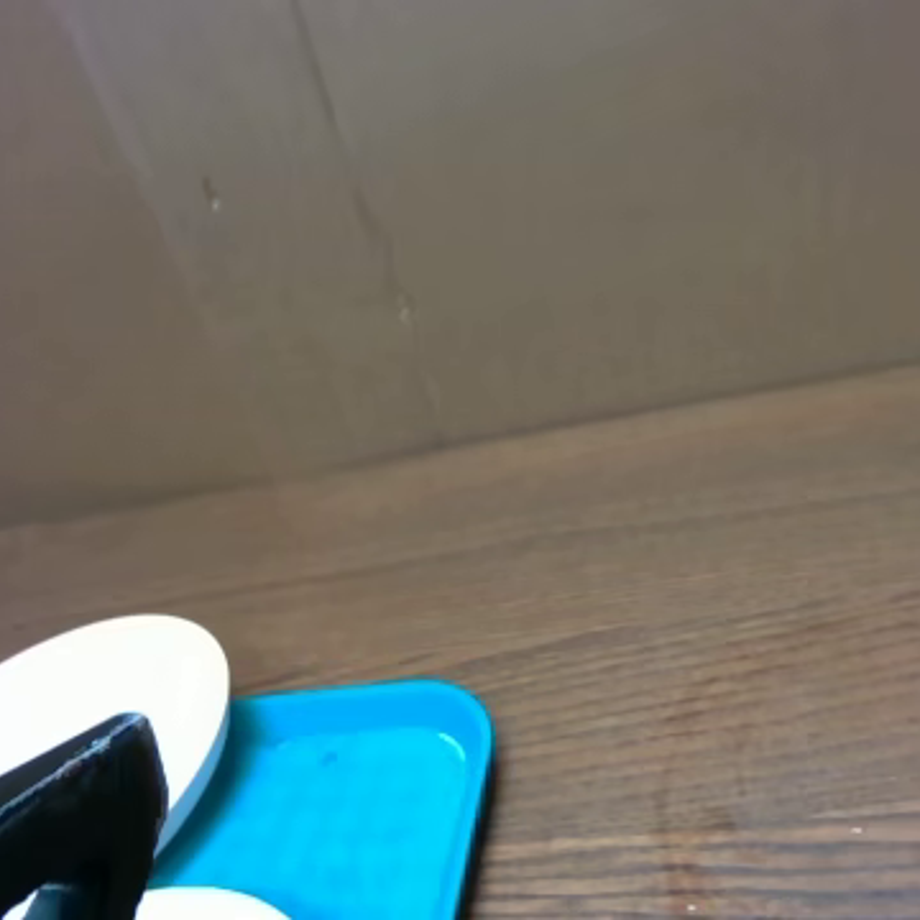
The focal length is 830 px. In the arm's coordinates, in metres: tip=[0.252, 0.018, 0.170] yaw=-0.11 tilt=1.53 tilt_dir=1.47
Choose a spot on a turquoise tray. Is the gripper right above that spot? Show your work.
Turquoise tray: at (333, 821)
Where the gripper would land: below the picture
Gap right in the picture: about -0.134 m
Gap up in the picture: about 0.161 m
Picture right, in the arm's axes = (cos(yaw), sin(yaw)) = (cos(-0.11), sin(-0.11)) = (0.994, -0.110)
Picture up, in the arm's axes = (-sin(yaw), cos(yaw)) = (0.110, 0.994)
Move = gap right * picture right + gap up * picture up = -0.134 * (0.994, -0.110) + 0.161 * (0.110, 0.994) = (-0.115, 0.175) m
Goal = tip + move = (0.252, 0.018) + (-0.115, 0.175) = (0.137, 0.193) m
Distance to move = sqrt((-0.115)^2 + 0.175^2) = 0.209 m
Lined up (within 0.02 m)? 0.209 >= 0.02, so no
